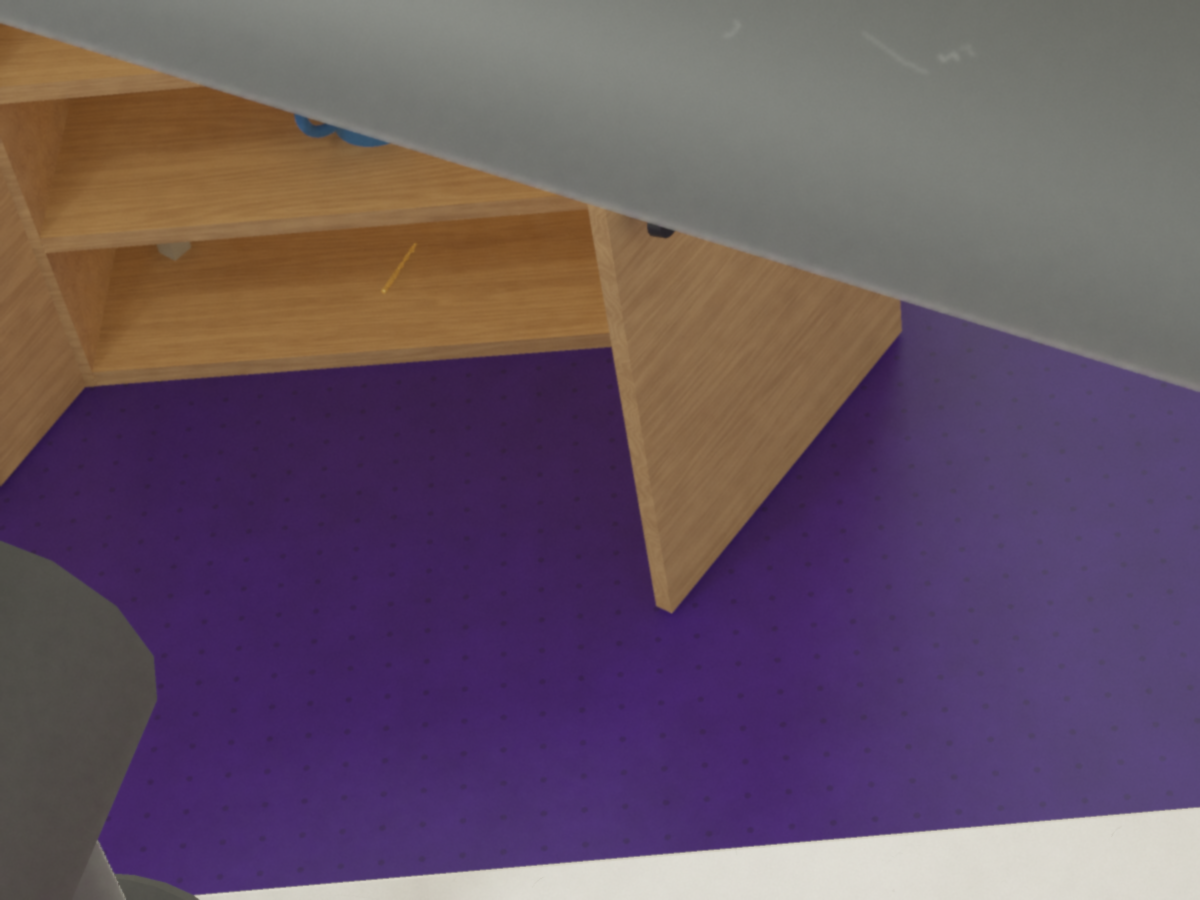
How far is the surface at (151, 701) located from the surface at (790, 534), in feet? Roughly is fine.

Roughly 4 feet.

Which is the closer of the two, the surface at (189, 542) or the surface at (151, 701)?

Looks like the surface at (151, 701).

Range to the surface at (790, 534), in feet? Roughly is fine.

Depth: 7 feet.

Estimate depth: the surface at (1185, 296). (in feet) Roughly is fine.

Estimated at 1 foot.

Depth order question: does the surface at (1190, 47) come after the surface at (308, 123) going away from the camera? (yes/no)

No.

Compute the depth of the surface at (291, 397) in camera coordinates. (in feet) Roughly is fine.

It's about 7 feet away.

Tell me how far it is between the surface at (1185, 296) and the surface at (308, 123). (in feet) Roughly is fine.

Roughly 6 feet.

